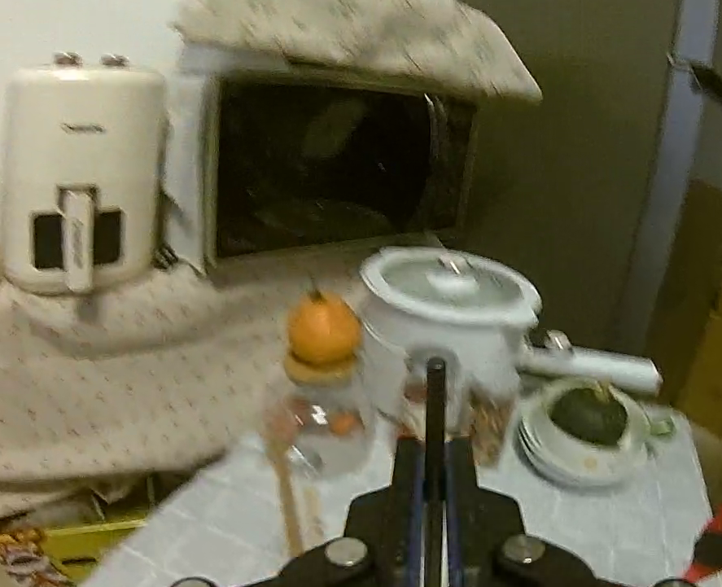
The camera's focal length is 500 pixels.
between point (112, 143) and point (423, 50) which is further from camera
Point (423, 50)
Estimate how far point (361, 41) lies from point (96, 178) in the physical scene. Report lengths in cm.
37.3 centimeters
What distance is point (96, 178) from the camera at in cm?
54.3 centimeters
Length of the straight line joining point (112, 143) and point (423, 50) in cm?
43.7 centimeters
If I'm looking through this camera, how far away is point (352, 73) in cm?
62.7 centimeters
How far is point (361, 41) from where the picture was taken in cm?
59.6 centimeters
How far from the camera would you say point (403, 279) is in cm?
64.3 centimeters
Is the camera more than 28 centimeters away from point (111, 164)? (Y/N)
Y
